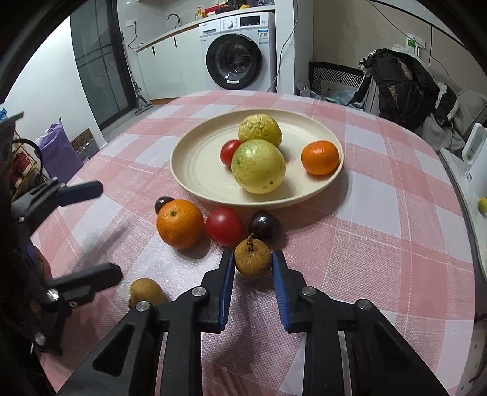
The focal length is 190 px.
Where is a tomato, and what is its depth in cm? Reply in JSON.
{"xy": [225, 227], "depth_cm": 13.1}
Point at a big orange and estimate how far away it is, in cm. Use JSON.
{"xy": [180, 223], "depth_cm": 12.8}
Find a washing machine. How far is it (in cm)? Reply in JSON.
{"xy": [224, 52], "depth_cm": 110.6}
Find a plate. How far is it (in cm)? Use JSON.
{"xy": [197, 167], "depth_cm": 21.3}
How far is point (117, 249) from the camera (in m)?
0.152
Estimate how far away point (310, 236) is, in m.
0.147
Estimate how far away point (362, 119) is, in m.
0.294
